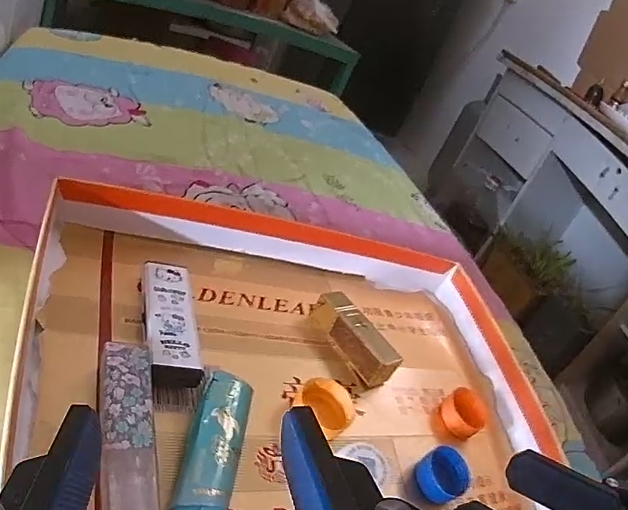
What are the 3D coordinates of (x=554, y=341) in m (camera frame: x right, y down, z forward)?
(0.731, 0.235, 1.319)

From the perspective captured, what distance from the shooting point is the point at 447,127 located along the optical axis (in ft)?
7.881

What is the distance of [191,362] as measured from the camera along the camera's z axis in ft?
0.673

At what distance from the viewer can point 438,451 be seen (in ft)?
0.793

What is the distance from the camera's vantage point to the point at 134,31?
5.480ft

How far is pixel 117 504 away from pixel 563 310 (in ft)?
4.683

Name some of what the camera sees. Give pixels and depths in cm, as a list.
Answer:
- orange-rimmed tray (250, 215): 30.0 cm
- floral lighter (127, 430): 16.2 cm
- white cartoon lighter (172, 322): 22.1 cm
- teal lighter (208, 461): 17.6 cm

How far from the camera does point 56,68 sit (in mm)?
448

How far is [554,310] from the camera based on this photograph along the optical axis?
1335 mm

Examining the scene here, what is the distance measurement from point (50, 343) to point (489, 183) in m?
1.713

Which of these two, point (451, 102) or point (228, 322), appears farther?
point (451, 102)

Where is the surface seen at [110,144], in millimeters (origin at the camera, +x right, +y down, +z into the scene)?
(-159, -91, 361)

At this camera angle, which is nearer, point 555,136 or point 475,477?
point 475,477

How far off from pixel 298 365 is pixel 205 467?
3.61 inches

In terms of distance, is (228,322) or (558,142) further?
(558,142)

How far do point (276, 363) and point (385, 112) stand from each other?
2444 mm

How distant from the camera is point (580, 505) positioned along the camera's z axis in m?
0.162

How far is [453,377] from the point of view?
314 millimetres
